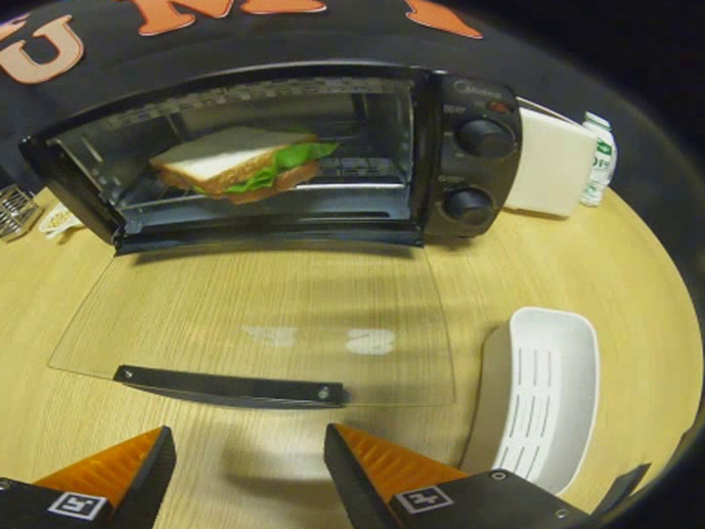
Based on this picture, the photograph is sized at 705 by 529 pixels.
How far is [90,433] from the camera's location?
0.165 metres

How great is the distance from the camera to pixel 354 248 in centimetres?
30.3

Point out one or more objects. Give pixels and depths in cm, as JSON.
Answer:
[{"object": "toaster oven", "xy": [289, 159], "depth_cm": 23.4}]

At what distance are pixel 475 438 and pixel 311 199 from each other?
0.267 m

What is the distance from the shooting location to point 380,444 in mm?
119

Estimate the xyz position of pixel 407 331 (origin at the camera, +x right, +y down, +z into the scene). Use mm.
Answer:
(45, 57, 252)

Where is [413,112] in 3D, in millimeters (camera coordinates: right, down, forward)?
(49, -113, 191)

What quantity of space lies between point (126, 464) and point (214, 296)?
0.644 ft

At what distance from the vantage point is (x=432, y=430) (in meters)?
0.197

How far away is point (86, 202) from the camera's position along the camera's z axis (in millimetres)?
219

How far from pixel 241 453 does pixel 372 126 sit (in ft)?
1.378

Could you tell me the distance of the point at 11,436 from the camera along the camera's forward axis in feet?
0.451

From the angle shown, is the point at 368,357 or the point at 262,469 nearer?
the point at 262,469

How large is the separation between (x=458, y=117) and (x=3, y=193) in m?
0.684

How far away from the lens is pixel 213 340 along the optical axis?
234 millimetres

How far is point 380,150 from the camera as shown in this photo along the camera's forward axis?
37.0 cm

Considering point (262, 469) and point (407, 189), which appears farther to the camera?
point (407, 189)
